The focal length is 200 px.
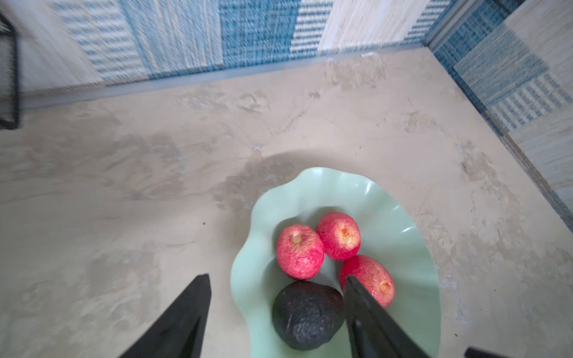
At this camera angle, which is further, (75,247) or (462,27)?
(462,27)

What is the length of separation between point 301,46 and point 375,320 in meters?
0.461

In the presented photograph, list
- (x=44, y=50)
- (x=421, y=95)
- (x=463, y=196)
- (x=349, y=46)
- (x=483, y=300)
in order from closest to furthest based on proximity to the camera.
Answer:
(x=44, y=50)
(x=483, y=300)
(x=463, y=196)
(x=421, y=95)
(x=349, y=46)

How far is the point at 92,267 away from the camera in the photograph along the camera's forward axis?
0.226m

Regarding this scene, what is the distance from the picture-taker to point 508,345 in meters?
0.274

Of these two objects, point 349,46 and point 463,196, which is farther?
point 349,46

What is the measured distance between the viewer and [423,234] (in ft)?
1.030

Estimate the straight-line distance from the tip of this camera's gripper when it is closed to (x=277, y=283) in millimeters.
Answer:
164

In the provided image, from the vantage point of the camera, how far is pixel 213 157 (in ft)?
0.985

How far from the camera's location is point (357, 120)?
378 mm

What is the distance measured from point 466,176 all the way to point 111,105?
2.025ft

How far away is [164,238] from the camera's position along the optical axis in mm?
249

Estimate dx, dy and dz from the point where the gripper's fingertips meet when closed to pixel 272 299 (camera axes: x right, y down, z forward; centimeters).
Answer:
(-0.3, 7.8, 12.3)

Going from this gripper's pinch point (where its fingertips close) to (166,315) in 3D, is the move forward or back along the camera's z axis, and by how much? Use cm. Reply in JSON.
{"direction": "back", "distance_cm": 2.5}

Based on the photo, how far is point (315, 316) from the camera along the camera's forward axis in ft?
0.621

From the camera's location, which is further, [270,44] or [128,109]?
[270,44]

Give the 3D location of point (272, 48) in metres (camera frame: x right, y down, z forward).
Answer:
(-0.007, -0.231, 0.397)

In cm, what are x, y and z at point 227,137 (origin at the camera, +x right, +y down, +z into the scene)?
(-7.6, -5.2, 31.6)

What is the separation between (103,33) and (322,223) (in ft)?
1.256

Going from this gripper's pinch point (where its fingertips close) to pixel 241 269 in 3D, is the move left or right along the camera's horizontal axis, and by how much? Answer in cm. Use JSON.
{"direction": "left", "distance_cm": 3.4}

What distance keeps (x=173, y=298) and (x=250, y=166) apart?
181 mm

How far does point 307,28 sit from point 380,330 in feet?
1.479

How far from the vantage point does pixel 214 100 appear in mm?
338

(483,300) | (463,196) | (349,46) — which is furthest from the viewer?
(349,46)

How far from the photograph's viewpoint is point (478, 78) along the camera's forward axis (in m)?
0.489

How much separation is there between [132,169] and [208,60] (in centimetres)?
22.2

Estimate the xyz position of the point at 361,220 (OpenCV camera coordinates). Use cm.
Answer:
(11.9, 6.2, 27.8)
